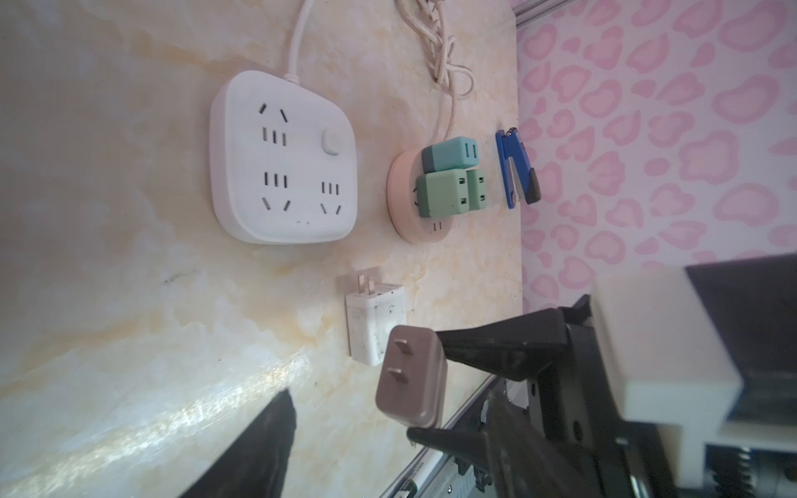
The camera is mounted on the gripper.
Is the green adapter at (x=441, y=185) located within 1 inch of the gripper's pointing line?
no
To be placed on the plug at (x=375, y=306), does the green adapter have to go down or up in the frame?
down
